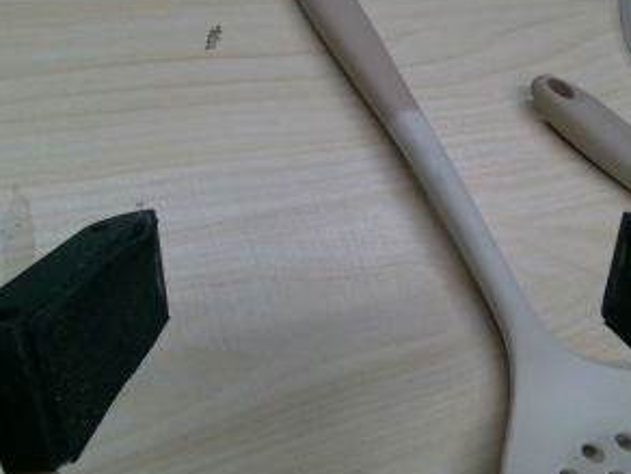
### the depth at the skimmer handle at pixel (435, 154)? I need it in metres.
Approx. 0.180 metres

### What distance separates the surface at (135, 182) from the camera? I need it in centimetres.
Approx. 18.3 centimetres

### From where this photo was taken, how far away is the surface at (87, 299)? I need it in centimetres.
Approx. 7.2 centimetres

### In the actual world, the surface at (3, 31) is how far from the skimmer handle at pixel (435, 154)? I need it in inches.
Approx. 7.4 inches

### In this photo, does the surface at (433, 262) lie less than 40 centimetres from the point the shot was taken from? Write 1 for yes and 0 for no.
1

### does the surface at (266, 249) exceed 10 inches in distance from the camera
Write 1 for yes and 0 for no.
0

